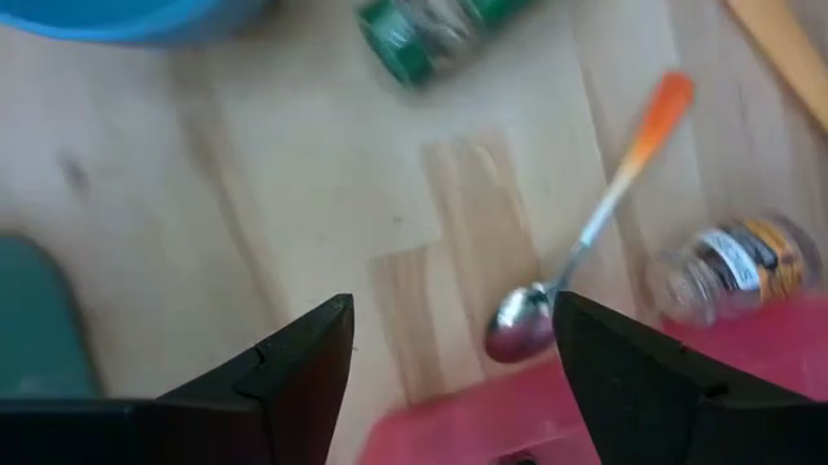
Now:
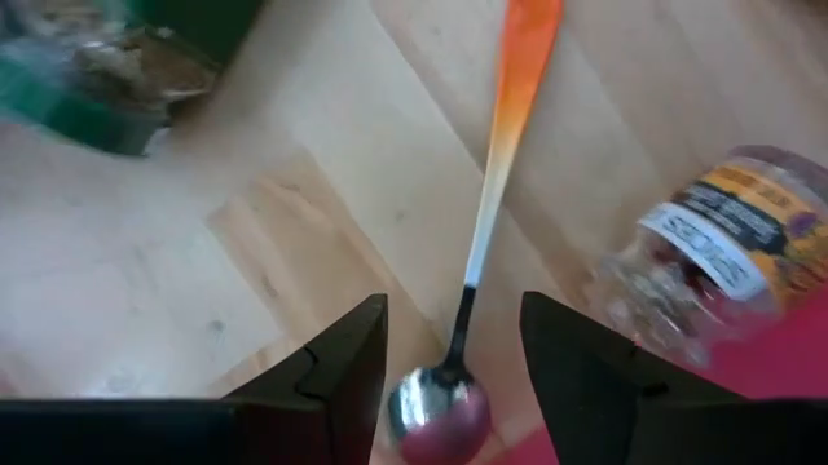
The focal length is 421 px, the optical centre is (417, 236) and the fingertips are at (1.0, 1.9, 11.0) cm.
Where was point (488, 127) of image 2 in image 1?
[620, 150]
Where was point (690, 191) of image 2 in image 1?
[732, 226]
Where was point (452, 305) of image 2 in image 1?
[559, 255]
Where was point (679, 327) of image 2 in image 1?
[706, 296]
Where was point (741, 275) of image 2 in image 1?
[749, 277]
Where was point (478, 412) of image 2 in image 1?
[547, 328]
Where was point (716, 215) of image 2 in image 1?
[745, 242]
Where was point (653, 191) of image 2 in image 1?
[702, 218]
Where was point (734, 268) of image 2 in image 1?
[746, 271]
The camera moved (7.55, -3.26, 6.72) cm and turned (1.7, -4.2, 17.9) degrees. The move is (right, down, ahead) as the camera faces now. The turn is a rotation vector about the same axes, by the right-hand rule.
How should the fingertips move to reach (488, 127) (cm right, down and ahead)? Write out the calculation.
Match in image 1: (620, 150)
Lens distortion: small
With the camera's turn undone = (620, 150) rotated by (-1.7, 4.2, -17.9) degrees = (621, 95)
Parallax in x = 621 − 488 = 133 px
Pixels from centre = 621 − 417 = 204 px
Depth = (focal length × move right − pixels from centre × move ahead) ÷ parallax = (421 × 7.55 − 204 × 6.72) ÷ 133 = (3178.55 − 1370.88) ÷ 133 = 1807.67 ÷ 133 = 13.6 cm
Right of the camera = (x − centre x) × depth ÷ focal length = (488 − 417) × 13.6 ÷ 421 = 2.3 cm
Down from the camera = (y − centre y) × depth ÷ focal length = (127 − 236) × 13.6 ÷ 421 = -3.5 cm
From the fingertips = (right, down, depth) − fingertips = (2.3, -3.5, 13.6) − (1.0, 1.9, 11.0) = (1.3, -5.4, 2.6) cm
Between the fingers? no
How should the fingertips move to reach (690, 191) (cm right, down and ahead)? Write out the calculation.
Match in image 1: (732, 226)
Lens distortion: small
With the camera's turn undone = (732, 226) rotated by (-1.7, 4.2, -17.9) degrees = (763, 131)
Parallax in x = 763 − 690 = 73 px
Pixels from centre = 763 − 417 = 346 px
Depth = (focal length × move right − pixels from centre × move ahead) ÷ parallax = (421 × 7.55 − 346 × 6.72) ÷ 73 = (3178.55 − 2325.12) ÷ 73 = 853.43 ÷ 73 = 11.7 cm
Right of the camera = (x − centre x) × depth ÷ focal length = (690 − 417) × 11.7 ÷ 421 = 7.6 cm
Down from the camera = (y − centre y) × depth ÷ focal length = (191 − 236) × 11.7 ÷ 421 = -1.3 cm
From the fingertips = (right, down, depth) − fingertips = (7.6, -1.3, 11.7) − (1.0, 1.9, 11.0) = (6.6, -3.2, 0.7) cm
Between the fingers? no
